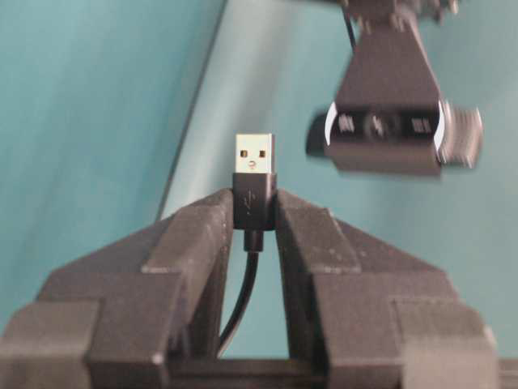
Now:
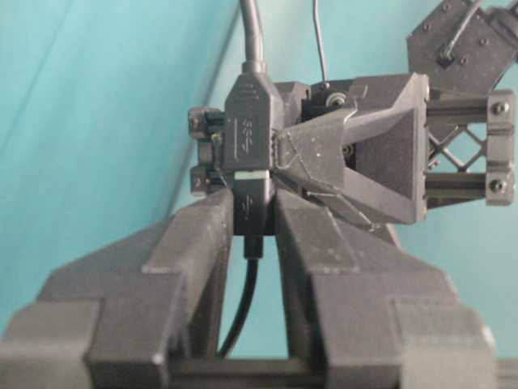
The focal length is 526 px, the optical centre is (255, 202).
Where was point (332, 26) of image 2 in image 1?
out of view
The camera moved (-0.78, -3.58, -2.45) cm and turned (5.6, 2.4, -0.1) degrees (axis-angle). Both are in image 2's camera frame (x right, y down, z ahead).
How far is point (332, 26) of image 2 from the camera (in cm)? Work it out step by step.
Same point in image 1: out of view, so can't triangulate
Estimated depth ≈ 50.7 cm
